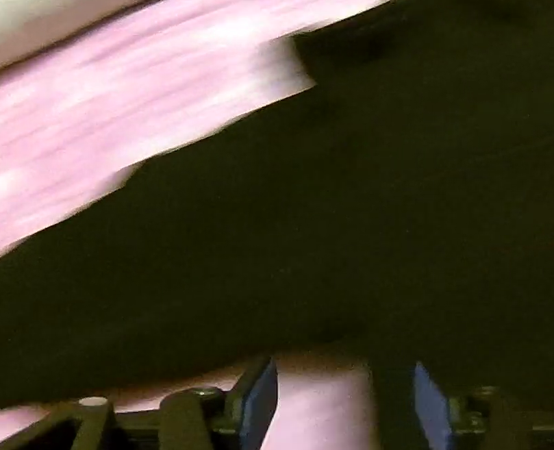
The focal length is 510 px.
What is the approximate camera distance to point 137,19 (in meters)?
0.53

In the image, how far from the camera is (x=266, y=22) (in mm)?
443

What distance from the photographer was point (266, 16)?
447 mm

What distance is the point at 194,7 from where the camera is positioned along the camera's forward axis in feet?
1.64

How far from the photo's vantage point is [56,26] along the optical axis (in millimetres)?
563
